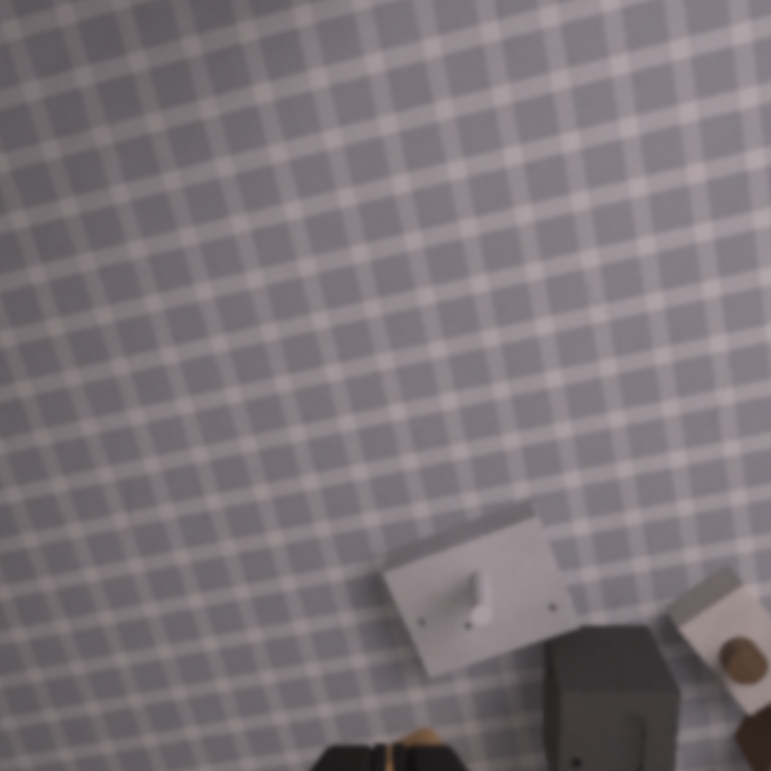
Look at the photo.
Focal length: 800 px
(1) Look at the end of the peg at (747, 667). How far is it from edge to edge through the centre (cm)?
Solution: 2.2
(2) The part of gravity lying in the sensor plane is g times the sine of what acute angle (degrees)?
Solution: 11
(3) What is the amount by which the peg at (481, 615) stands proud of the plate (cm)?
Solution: 4.4
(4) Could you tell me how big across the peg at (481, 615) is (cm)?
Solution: 1.1
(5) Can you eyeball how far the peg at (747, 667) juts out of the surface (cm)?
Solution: 1.5
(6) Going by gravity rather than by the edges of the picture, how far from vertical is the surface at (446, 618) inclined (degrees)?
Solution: 90
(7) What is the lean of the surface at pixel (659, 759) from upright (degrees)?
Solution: 90
